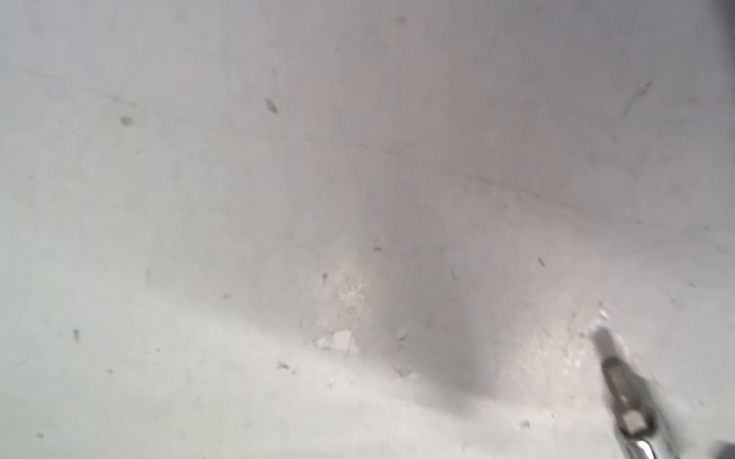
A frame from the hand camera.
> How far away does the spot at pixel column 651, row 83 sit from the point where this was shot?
about 7.4 centimetres
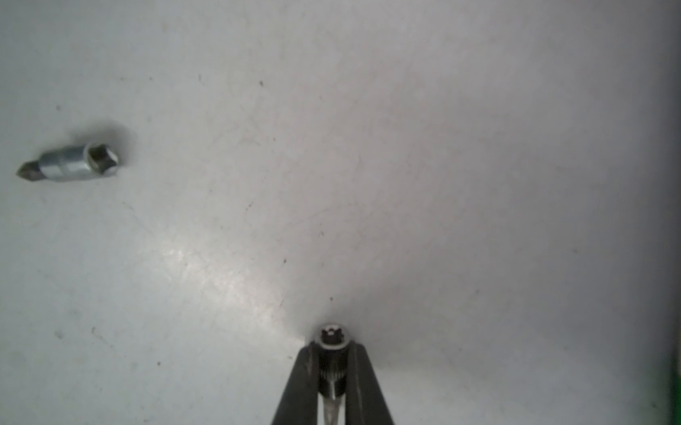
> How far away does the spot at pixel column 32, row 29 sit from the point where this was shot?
about 7.4 centimetres
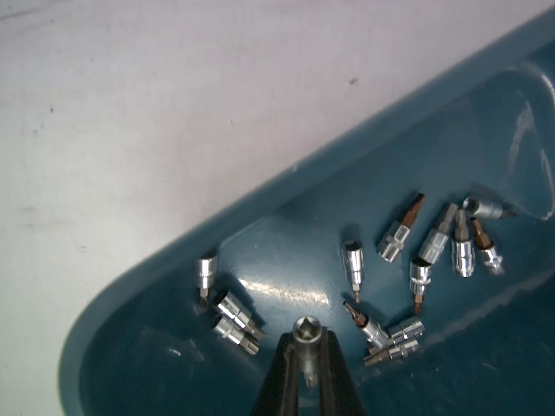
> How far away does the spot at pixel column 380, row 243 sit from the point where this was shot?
about 12.7 centimetres
